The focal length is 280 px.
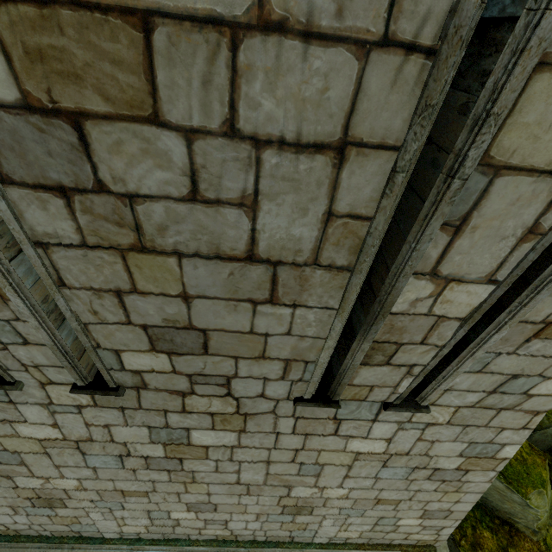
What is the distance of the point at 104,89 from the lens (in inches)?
42.7

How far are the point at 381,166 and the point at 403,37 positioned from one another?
45 centimetres

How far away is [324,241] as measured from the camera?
156 cm

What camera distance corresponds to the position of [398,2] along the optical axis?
2.99 ft

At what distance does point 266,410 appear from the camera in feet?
9.86

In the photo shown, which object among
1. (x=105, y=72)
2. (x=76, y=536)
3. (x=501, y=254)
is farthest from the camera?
(x=76, y=536)

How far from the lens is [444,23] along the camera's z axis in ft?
3.12

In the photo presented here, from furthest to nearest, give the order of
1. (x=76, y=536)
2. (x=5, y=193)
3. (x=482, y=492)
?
(x=76, y=536) > (x=482, y=492) > (x=5, y=193)

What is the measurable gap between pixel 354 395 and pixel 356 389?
14 centimetres

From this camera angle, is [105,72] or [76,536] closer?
[105,72]

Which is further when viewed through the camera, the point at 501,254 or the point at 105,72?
the point at 501,254

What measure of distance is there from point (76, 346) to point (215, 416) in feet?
5.13

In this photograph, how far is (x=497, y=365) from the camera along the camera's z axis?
7.97 feet

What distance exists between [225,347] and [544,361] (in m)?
2.74

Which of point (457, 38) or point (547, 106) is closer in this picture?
point (457, 38)

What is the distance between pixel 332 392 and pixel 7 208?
2.87 m

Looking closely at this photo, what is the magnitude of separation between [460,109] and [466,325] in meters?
1.48

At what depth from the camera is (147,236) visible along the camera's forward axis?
155 centimetres

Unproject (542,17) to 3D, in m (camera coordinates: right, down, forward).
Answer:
(0.89, -0.87, 0.93)

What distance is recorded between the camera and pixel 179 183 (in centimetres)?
134

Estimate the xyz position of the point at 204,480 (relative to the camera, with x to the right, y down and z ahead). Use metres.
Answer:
(-1.01, 2.90, 3.91)

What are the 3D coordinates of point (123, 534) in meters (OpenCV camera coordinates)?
(-2.78, 4.71, 5.03)

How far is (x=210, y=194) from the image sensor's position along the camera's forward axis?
1.37 m
